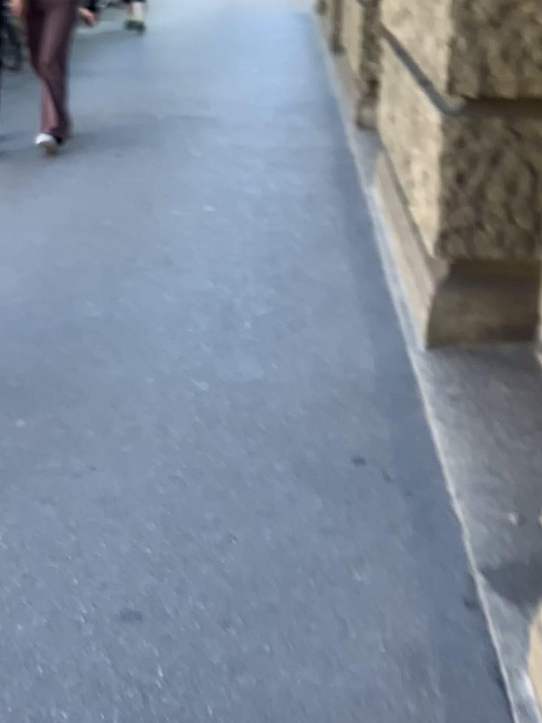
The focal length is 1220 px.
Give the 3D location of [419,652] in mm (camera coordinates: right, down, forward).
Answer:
(282, 549, 2361)

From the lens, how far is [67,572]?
8.58ft

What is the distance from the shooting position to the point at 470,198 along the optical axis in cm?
370

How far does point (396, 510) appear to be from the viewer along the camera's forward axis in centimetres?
288

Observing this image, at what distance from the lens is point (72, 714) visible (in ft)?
7.17

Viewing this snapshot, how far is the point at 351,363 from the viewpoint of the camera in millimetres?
3762

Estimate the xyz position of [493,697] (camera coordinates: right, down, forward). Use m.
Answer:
(0.40, 0.60, 2.24)

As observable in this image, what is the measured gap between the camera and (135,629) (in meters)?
2.43

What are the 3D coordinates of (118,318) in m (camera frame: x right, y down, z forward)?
(-0.51, -0.15, 4.13)

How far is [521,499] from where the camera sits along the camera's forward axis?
2904 millimetres

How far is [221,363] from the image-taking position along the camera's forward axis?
12.3 ft

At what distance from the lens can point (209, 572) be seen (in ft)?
8.61
